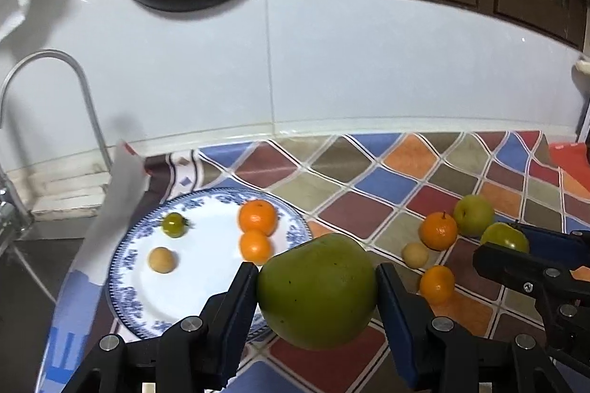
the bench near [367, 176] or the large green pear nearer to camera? The large green pear.
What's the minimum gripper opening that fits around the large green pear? 47 millimetres.
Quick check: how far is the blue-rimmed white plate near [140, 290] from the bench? 320 millimetres.
